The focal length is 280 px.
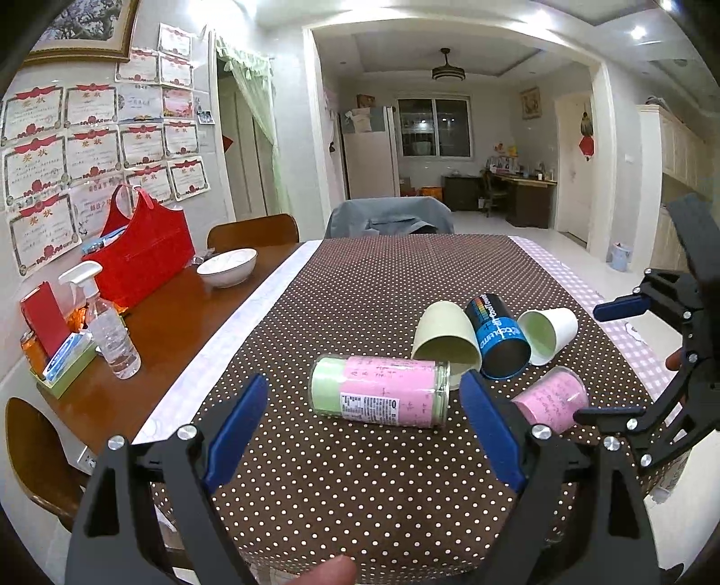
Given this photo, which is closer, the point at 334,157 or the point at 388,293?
the point at 388,293

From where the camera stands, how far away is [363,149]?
3419 millimetres

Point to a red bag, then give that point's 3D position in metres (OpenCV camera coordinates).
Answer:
(143,253), at (-0.672, -0.150, 0.651)

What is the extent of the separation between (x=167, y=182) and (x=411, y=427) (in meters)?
1.312

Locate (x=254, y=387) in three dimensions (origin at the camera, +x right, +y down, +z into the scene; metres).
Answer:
(-0.042, 0.034, 0.100)

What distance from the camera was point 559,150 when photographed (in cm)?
266.8

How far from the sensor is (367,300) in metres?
0.503

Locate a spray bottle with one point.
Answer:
[108, 329]

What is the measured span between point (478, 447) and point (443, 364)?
0.094 m

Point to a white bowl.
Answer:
(226,267)

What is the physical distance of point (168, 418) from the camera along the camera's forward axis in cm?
27.5

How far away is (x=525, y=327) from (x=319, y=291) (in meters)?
0.386

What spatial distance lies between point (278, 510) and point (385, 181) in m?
3.928

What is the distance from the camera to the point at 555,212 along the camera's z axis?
3126mm

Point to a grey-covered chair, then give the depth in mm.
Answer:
(389, 215), 1064 mm

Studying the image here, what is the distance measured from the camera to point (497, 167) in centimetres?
406.4

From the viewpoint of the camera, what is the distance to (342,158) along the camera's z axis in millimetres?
3470

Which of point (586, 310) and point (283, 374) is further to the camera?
point (586, 310)

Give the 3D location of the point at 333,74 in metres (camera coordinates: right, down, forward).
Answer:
(-0.402, -3.210, 2.937)

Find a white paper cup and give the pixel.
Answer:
(547, 329)

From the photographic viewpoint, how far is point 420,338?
29.5 cm

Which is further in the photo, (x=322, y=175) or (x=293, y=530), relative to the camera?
(x=322, y=175)

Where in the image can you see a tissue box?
[67,360]
